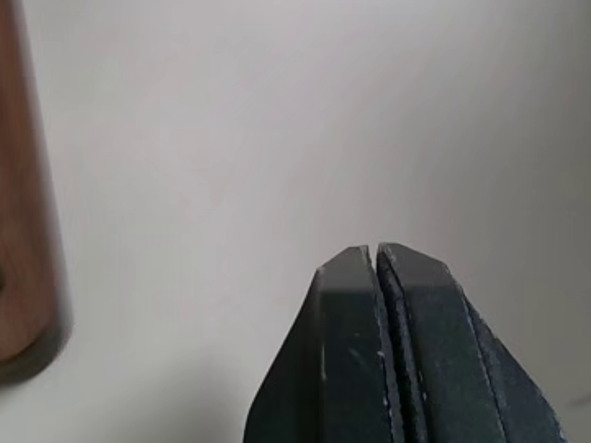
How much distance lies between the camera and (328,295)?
77 millimetres

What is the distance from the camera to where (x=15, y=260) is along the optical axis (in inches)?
4.74

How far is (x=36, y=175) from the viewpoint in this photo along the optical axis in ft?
0.425

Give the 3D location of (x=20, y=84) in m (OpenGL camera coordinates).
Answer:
(-0.058, 0.029, -0.137)

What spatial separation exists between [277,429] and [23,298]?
0.072 metres

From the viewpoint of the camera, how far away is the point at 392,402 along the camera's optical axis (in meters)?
0.065

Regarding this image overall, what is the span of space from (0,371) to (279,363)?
0.221 ft

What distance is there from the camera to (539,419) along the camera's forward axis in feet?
0.211

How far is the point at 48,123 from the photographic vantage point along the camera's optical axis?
14.3 cm

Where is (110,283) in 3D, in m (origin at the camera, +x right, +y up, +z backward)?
(-0.037, -0.013, -0.131)

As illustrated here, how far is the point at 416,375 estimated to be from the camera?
66mm

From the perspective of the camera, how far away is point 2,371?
0.384 feet

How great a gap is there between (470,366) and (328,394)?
1.5 centimetres

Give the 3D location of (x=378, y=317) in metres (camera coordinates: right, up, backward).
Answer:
(0.010, -0.011, -0.074)

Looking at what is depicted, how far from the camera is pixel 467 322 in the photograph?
2.84 inches

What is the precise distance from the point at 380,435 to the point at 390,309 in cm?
1.9
